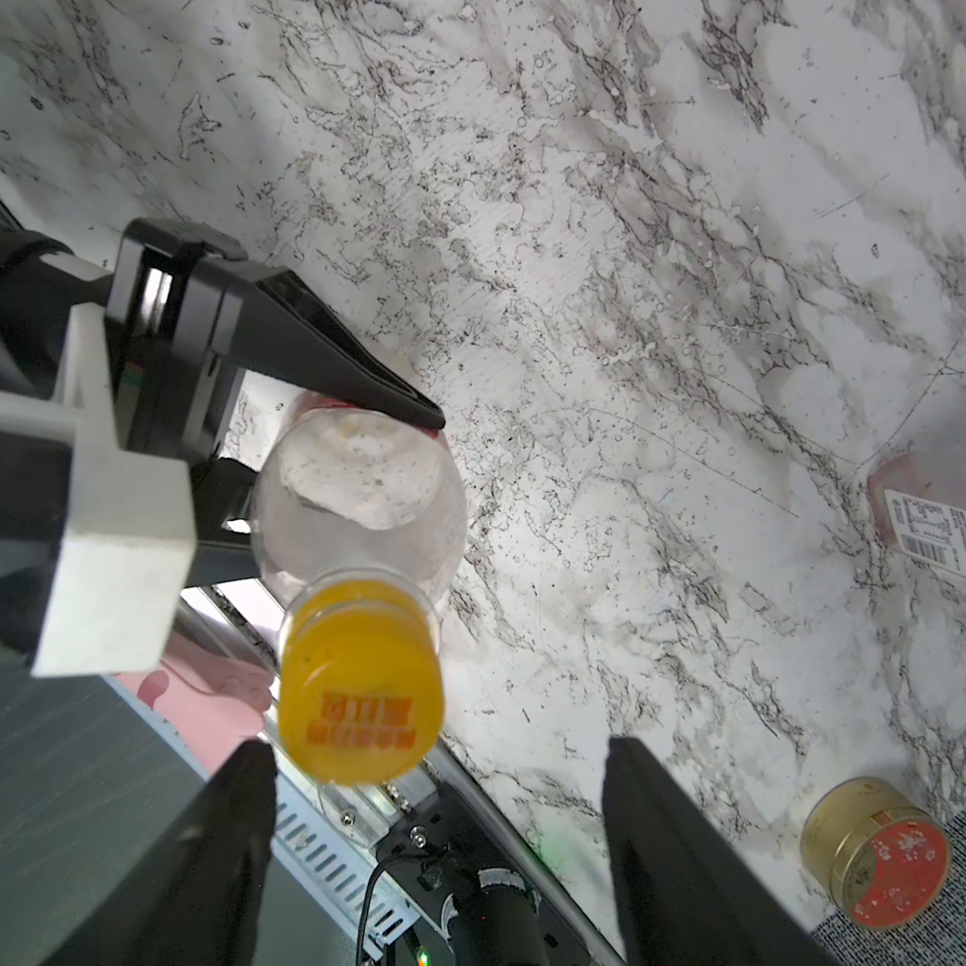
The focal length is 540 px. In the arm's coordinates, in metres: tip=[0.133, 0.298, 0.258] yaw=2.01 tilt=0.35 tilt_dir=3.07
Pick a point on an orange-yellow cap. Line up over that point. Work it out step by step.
Orange-yellow cap: pixel (361, 686)
Spot straight below the gripper: (446, 755)
Gap right in the image ≈ -0.016 m
Gap up in the image ≈ 0.013 m
Image right, in the arm's axes = (cos(yaw), sin(yaw)) = (cos(2.01), sin(2.01)) = (-0.425, 0.905)
Image up, in the arm's axes = (-sin(yaw), cos(yaw)) = (-0.905, -0.425)
Move = gap right * image right + gap up * image up = -0.016 * (-0.425, 0.905) + 0.013 * (-0.905, -0.425) = (-0.005, -0.020) m
Goal = tip + move = (0.133, 0.298) + (-0.005, -0.020) = (0.128, 0.278) m
Distance to move = sqrt((-0.005)^2 + (-0.020)^2) = 0.021 m
Lined up to begin with (within 0.02 m)? 0.021 >= 0.02, so no
